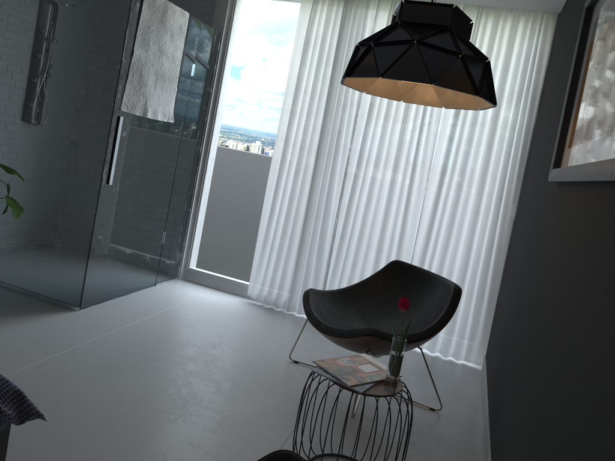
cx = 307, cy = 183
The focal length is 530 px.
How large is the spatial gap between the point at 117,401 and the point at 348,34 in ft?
9.64

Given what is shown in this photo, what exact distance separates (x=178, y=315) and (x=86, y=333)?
70 centimetres

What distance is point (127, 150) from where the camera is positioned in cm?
353

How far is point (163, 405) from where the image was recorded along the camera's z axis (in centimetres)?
245

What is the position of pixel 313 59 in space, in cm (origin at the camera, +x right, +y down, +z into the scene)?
(4, -96, 411)

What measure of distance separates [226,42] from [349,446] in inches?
127

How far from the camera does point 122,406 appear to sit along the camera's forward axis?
2377 millimetres

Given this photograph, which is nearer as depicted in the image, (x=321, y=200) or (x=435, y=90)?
(x=435, y=90)

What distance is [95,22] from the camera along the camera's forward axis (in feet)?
11.0

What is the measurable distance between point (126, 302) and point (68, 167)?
1019 mm

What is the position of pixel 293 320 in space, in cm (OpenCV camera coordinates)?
(-10, 104, 400)

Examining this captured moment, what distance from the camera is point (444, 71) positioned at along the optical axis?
1.78 metres

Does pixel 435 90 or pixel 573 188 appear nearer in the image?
pixel 573 188

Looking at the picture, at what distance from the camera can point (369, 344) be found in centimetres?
268

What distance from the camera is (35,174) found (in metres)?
3.50

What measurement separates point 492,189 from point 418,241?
0.63m

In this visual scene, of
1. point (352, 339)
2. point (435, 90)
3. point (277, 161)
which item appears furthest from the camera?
point (277, 161)

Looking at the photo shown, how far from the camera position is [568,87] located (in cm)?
205

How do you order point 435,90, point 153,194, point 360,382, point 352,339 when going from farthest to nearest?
point 153,194 > point 352,339 > point 435,90 > point 360,382

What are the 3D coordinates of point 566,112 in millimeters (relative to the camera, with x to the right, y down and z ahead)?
(999, -273, 2046)

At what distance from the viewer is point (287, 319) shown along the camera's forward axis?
3996 mm

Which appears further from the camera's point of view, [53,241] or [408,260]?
[408,260]

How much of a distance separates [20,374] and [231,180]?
7.49 ft
